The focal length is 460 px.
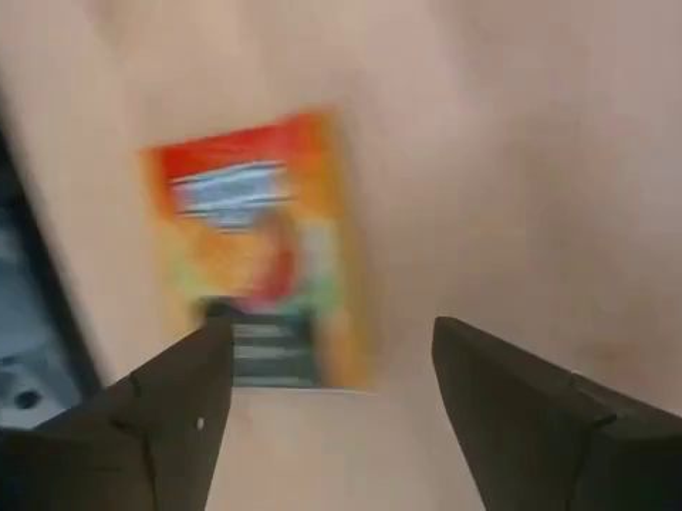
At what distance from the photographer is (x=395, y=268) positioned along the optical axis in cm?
12.0

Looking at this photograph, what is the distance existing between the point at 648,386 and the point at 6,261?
0.206 meters

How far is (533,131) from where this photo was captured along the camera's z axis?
105 mm

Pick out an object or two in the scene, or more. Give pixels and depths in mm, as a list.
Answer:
- tea sachet (252, 247): 127 mm

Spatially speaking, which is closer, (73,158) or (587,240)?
(587,240)

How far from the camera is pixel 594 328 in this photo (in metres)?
0.108

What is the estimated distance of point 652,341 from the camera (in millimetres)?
104

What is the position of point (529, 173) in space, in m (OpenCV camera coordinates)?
(0.041, -0.018, 0.107)

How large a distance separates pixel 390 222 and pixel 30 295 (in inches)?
5.62

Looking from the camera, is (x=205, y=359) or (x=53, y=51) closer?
(x=205, y=359)

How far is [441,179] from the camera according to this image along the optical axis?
113 mm

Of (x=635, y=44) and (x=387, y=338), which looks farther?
(x=387, y=338)

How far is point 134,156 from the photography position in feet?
0.462

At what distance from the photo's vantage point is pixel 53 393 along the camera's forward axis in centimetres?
16.9

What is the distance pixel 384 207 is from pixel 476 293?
0.030m

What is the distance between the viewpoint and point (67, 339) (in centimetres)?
16.4

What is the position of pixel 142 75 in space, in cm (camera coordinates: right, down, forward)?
(-6.1, -5.5, 13.5)

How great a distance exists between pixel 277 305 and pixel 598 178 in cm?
8.2
